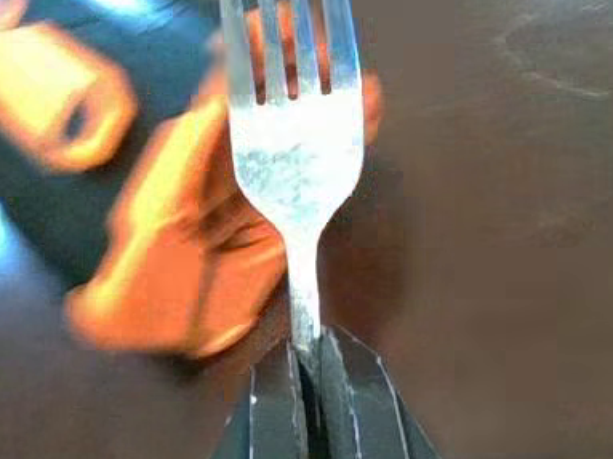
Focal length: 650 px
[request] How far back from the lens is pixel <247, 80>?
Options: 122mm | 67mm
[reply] 122mm
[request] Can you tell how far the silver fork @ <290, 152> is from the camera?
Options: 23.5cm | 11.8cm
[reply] 11.8cm
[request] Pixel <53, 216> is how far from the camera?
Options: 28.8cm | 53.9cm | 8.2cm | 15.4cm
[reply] 15.4cm
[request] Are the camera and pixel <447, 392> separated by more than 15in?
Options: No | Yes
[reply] No
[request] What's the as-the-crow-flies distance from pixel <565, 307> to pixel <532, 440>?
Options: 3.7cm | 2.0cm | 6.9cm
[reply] 3.7cm
